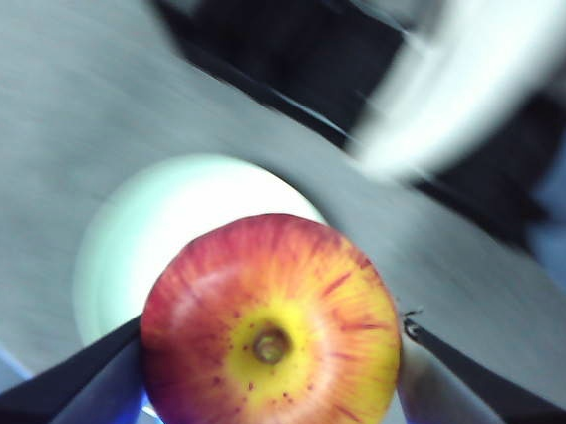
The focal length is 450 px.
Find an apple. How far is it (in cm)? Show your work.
Pixel: (269, 328)
Opposite edges: (143, 346), (399, 338)
Size in pixels = sqrt((399 - 143)**2 + (346 - 338)**2) = 256 px
Physical size ~ 6.9 cm
Distance from the camera = focal length * physical size / size in pixels = 450 * 6.9 / 256 = 12.1 cm
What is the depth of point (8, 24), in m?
0.455
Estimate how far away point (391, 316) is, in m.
0.124
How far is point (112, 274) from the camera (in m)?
0.365
